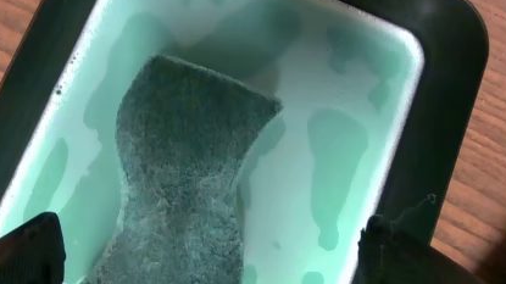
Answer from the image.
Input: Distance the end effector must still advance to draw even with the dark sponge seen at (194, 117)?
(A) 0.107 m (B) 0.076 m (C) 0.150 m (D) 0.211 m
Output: (B)
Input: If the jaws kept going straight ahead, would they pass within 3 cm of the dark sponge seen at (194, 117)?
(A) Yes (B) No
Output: (A)
